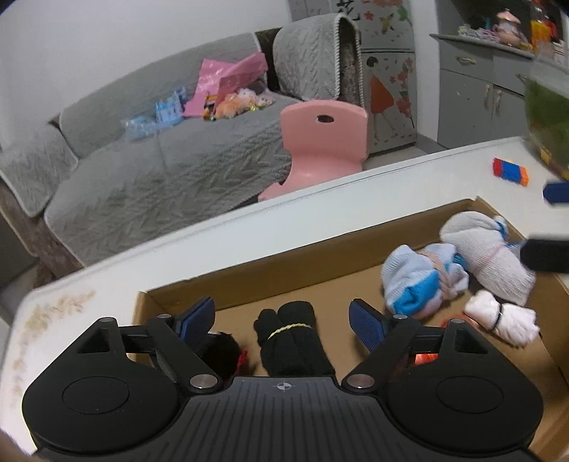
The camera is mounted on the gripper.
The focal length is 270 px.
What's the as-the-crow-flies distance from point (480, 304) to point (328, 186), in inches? Around 9.5 in, point to point.
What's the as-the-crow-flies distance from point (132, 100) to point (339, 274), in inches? Around 54.5 in, point to point.
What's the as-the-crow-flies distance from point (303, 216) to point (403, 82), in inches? Around 50.1 in, point to point.
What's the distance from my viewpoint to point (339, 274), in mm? It's about 227 mm away.
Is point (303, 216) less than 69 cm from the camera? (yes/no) yes
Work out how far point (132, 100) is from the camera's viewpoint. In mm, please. 1054 mm.
